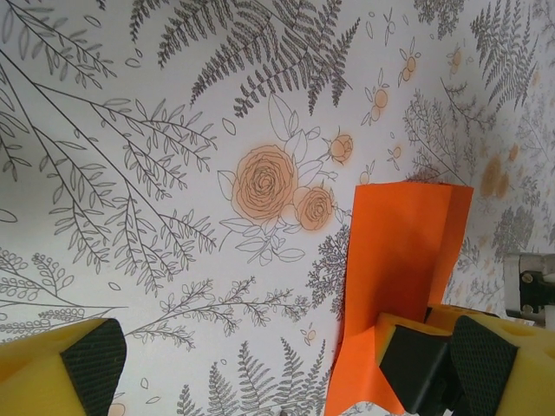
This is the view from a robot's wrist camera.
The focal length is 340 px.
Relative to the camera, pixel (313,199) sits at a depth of 19.9 cm.
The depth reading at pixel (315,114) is 18.4 cm.
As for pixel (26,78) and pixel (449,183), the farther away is pixel (449,183).
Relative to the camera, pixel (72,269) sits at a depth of 12.8 cm.
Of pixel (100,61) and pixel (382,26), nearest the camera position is pixel (100,61).
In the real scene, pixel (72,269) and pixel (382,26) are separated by 20.6 cm, point to point.
